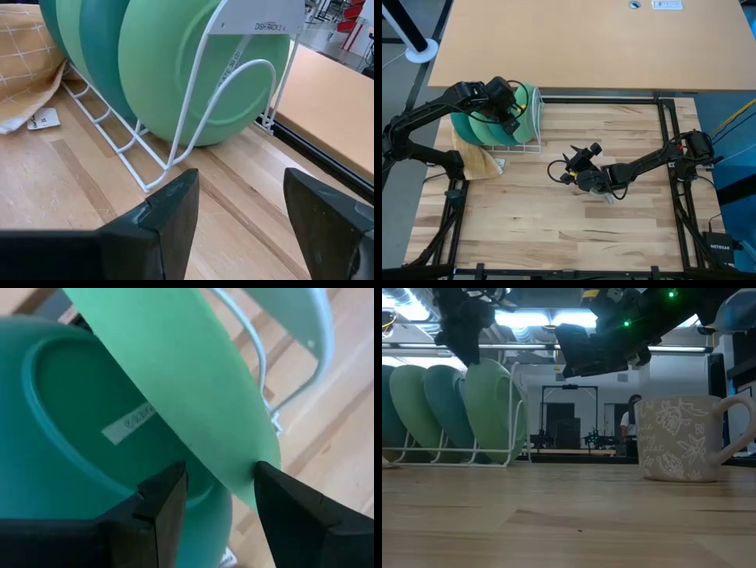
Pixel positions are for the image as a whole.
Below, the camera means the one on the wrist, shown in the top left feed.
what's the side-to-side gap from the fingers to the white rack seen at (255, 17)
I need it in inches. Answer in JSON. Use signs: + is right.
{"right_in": 0.9}
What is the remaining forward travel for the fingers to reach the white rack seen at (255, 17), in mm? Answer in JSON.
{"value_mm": 172}
